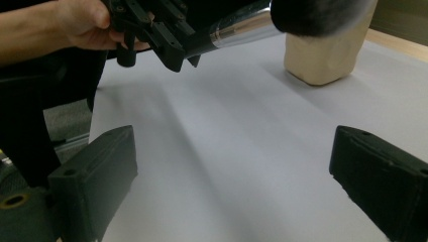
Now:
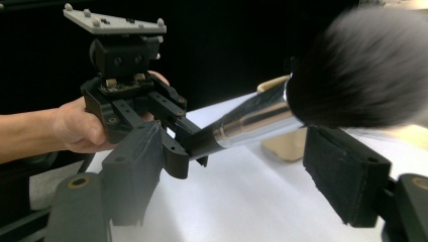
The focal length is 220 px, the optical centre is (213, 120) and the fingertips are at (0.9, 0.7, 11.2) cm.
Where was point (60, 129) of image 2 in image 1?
[64, 17]
